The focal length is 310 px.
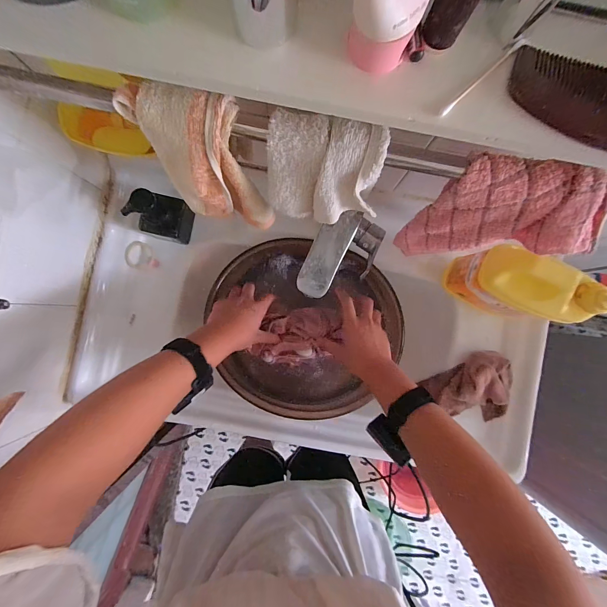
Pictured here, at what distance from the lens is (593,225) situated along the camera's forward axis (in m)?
0.277

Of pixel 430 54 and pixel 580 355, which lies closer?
pixel 430 54

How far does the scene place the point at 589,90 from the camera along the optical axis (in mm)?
203

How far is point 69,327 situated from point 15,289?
122 mm

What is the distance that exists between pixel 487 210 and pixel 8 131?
0.526 metres

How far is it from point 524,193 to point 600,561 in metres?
1.705

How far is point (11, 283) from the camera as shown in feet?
1.288

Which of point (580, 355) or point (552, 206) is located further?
point (580, 355)

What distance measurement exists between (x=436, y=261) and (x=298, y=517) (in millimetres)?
495

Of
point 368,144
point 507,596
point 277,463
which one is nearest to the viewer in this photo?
point 368,144

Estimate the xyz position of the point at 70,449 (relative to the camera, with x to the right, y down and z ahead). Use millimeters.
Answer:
(-199, 125, 262)

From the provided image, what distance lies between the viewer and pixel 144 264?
561mm

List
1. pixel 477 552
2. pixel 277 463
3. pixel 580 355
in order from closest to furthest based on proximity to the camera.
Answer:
pixel 477 552 → pixel 277 463 → pixel 580 355

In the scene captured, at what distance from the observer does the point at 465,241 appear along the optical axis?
35.4 centimetres

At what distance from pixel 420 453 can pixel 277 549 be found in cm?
23.2

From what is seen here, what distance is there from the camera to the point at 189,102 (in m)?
0.245

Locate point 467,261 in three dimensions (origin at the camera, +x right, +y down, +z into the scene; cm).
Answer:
(25.9, -6.6, 48.5)

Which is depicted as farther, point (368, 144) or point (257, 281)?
point (257, 281)

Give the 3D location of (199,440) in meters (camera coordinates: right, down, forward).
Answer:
(-0.422, 0.557, 1.249)

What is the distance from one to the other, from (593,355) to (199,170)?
4.728 ft

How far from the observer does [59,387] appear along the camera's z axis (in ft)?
1.658

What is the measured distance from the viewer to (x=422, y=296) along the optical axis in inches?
24.19

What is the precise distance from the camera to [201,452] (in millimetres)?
1240
